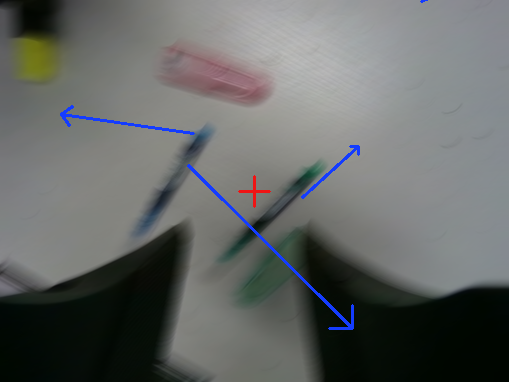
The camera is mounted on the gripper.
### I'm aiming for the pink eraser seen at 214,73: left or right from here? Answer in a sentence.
I'm going with left.

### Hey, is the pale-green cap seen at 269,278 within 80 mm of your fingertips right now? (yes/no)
No

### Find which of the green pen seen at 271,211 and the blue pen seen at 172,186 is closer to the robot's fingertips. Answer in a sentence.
It would be the green pen.

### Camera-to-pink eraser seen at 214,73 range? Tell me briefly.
Roughly 239 mm.

